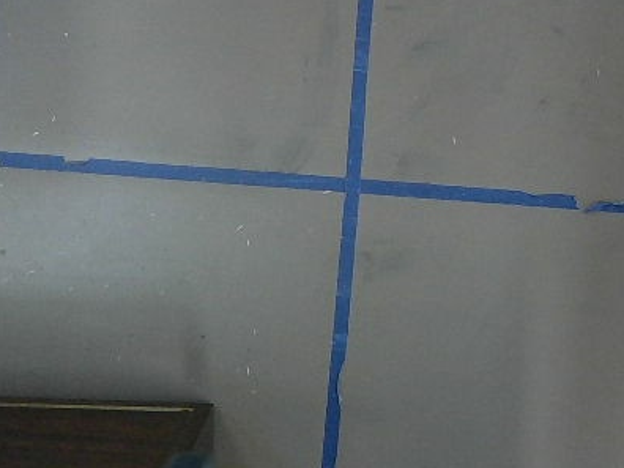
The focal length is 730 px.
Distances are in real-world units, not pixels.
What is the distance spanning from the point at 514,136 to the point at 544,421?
19.9 cm

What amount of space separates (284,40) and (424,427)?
279mm

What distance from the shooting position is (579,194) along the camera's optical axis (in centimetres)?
48.4

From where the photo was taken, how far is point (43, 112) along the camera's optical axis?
1.609 ft

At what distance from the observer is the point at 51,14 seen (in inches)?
19.03

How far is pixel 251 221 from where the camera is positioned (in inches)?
19.43

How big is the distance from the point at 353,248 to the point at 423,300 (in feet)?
0.194

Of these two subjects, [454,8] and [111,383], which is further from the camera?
[111,383]

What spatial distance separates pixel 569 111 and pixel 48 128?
1.135 feet

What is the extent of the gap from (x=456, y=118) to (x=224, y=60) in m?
0.158

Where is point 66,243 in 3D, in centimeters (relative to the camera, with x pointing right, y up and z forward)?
(-16.1, -0.6, 49.9)

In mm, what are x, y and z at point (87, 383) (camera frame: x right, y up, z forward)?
(-149, -100, 508)

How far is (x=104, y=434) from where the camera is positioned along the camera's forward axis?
1.484 feet

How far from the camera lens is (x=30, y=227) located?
0.499 m

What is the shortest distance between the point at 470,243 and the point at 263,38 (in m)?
0.194

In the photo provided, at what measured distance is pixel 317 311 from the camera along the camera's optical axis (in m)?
0.498

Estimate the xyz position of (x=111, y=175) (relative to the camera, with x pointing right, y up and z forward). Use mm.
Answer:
(-132, 39, 493)

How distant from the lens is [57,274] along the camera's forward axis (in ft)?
1.645

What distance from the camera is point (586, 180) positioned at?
0.483m
